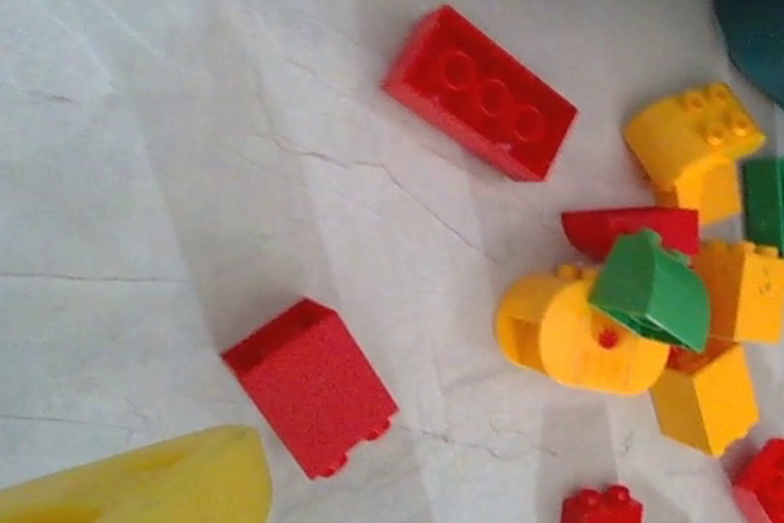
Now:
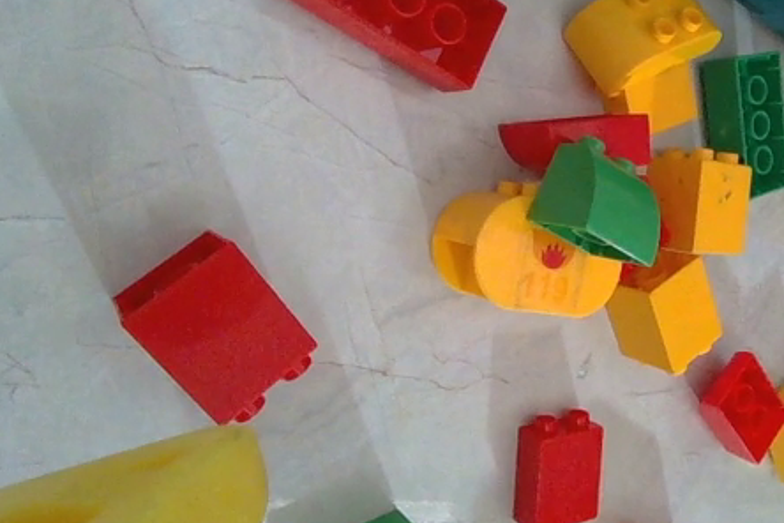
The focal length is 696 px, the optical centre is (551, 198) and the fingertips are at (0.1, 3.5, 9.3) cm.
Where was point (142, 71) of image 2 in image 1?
[264, 155]
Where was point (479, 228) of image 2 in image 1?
[545, 309]
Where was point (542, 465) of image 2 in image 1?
out of view
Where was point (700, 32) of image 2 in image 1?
[746, 136]
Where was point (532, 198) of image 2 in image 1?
[592, 283]
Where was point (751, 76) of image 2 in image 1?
out of view
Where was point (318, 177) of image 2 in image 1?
[402, 254]
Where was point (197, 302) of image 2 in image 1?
[300, 363]
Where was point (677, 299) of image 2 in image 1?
[718, 383]
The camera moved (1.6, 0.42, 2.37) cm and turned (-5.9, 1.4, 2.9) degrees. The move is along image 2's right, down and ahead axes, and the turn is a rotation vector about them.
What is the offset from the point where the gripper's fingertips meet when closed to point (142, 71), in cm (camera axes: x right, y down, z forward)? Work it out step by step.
In image 1: (264, 155)
Lens distortion: small
Corrected for the turn = (264, 155) rotated by (5.9, -1.4, -2.9) degrees = (237, 97)
Disparity in x = 237 − 142 = 95 px
Pixels from centre = 237 − 551 = -314 px
Depth = (focal length × move right − pixels from centre × move ahead) / disparity = (696 × 1.6 − (-314) × 2.37) / 95 = (1113.6 − (-744.18)) / 95 = 1857.78 / 95 = 19.6 cm
Right of the camera = (x − centre x) × depth / focal length = (142 − 551) × 19.6 / 696 = -11.5 cm
Down from the camera = (y − centre y) × depth / focal length = (71 − 198) × 19.6 / 696 = -3.6 cm
From the fingertips = (right, down, depth) − fingertips = (-11.5, -3.6, 19.6) − (0.1, 3.5, 9.3) = (-11.6, -7.1, 10.3) cm
Between the fingers? no
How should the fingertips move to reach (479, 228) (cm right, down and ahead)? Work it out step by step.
In image 1: (545, 309)
Lens distortion: small
Corrected for the turn = (545, 309) rotated by (5.9, -1.4, -2.9) degrees = (532, 237)
Disparity in x = 532 − 479 = 53 px
Pixels from centre = 532 − 551 = -19 px
Depth = (focal length × move right − pixels from centre × move ahead) / disparity = (696 × 1.6 − (-19) × 2.37) / 53 = (1113.6 − (-45.03)) / 53 = 1158.63 / 53 = 21.9 cm
Right of the camera = (x − centre x) × depth / focal length = (479 − 551) × 21.9 / 696 = -2.3 cm
Down from the camera = (y − centre y) × depth / focal length = (228 − 198) × 21.9 / 696 = 0.9 cm
From the fingertips = (right, down, depth) − fingertips = (-2.3, 0.9, 21.9) − (0.1, 3.5, 9.3) = (-2.4, -2.6, 12.6) cm
Between the fingers? no
